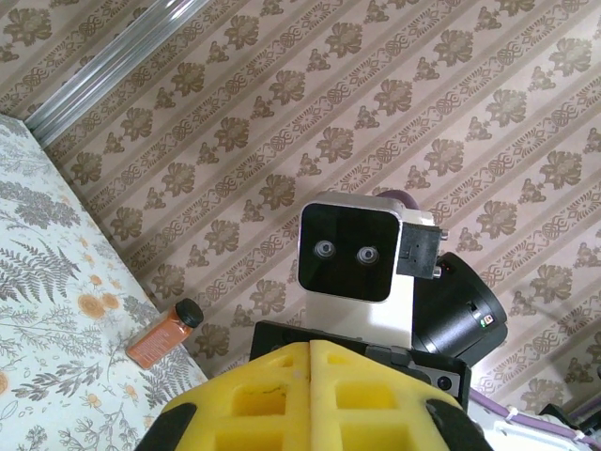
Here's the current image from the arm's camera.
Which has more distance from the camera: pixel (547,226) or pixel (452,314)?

pixel (547,226)

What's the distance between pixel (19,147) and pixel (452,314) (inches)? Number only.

28.3

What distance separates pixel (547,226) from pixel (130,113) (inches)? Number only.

31.4

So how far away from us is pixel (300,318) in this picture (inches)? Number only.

26.2

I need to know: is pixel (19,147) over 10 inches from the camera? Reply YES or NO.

YES

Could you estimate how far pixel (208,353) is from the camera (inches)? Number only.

26.9

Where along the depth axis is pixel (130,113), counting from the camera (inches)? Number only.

28.1

